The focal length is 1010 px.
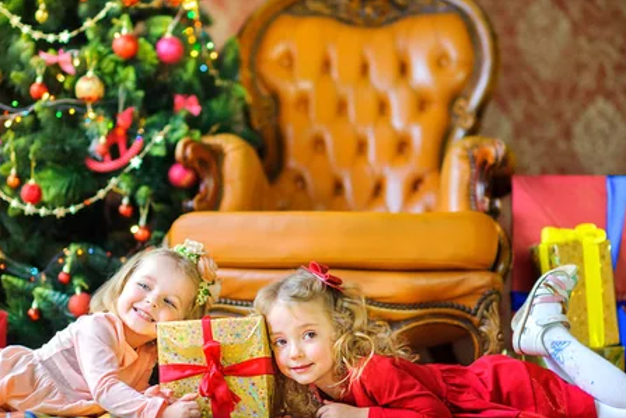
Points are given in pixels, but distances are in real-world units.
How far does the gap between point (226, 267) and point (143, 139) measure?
0.55 metres

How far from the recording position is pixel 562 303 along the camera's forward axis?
2.40m

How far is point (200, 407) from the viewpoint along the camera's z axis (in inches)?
80.4

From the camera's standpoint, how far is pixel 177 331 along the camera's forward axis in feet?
6.71

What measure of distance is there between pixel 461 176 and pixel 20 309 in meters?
1.41

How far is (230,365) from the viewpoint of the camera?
6.72 feet

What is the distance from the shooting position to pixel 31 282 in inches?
121

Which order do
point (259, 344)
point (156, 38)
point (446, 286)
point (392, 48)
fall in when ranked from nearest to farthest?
point (259, 344) < point (446, 286) < point (156, 38) < point (392, 48)

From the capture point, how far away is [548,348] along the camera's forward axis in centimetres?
229

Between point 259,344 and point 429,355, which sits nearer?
point 259,344

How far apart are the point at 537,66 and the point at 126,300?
2634mm

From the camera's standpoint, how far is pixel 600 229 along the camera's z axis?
293cm

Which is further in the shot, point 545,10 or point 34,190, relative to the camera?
point 545,10

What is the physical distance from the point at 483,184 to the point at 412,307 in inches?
22.8

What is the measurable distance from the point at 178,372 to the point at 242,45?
1998mm

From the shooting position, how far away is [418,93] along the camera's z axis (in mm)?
3815

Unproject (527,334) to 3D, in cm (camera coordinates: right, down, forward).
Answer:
(50, 29, 235)

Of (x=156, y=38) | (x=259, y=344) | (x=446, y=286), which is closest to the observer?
(x=259, y=344)

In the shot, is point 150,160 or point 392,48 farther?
point 392,48

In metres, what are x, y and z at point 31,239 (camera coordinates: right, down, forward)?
(-0.89, 0.10, 3.18)

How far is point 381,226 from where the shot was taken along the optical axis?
2.76m

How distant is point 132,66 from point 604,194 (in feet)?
4.90

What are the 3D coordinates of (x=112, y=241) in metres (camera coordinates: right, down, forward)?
(-0.65, 0.11, 3.26)
